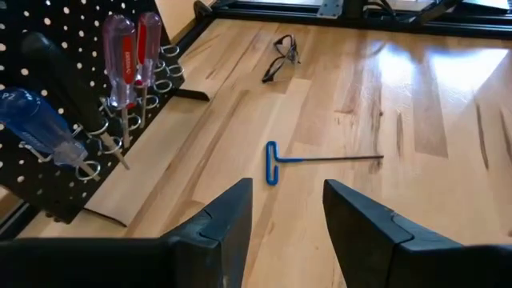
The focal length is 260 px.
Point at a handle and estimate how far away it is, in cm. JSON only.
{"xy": [52, 67], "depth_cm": 21.9}
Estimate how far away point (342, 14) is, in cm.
62.3
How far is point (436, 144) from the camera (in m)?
0.386
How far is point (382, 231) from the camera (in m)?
0.062
